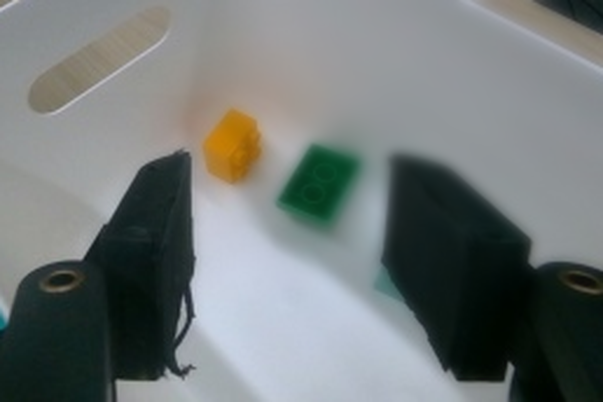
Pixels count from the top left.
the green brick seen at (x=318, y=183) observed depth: 29cm
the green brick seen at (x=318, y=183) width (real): 3cm
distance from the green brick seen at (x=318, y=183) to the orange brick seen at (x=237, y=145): 5cm
